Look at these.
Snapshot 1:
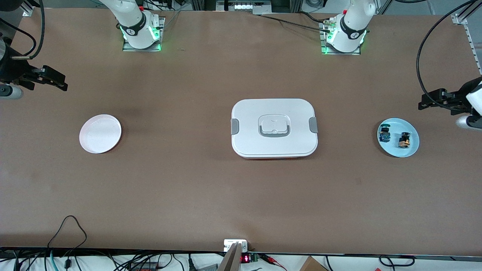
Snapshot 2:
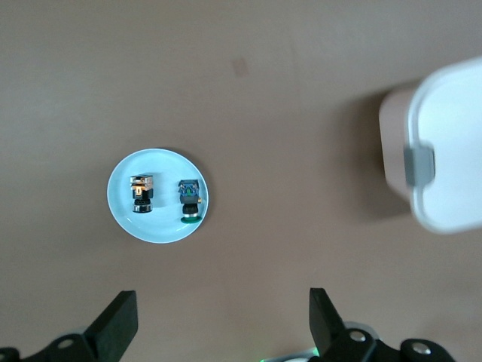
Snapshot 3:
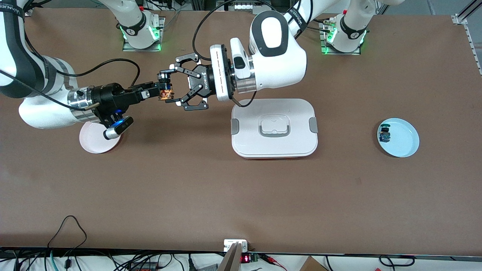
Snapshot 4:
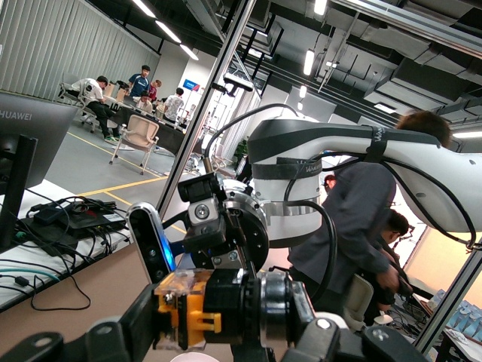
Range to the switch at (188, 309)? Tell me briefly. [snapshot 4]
Maybe 130 millimeters.

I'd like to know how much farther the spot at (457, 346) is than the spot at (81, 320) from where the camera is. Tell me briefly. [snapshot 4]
Approximately 997 millimeters.

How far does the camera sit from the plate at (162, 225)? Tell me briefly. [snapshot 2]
Maybe 572 millimeters.

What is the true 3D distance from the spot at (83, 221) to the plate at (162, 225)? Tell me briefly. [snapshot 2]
Estimated: 153 millimeters.

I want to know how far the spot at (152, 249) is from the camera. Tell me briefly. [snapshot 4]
The depth is 176 millimeters.

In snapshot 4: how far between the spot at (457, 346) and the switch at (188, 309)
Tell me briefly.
approx 2226 millimeters

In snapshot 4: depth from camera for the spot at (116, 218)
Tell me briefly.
Its depth is about 1213 millimeters.

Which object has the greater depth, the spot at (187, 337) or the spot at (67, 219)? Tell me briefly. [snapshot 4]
The spot at (67, 219), it's more distant.

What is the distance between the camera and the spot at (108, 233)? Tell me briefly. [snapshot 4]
It's about 1110 millimeters away.

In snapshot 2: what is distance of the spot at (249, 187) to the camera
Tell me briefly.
The depth is 563 millimeters.

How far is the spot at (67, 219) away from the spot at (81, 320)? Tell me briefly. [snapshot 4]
Close to 415 millimeters.

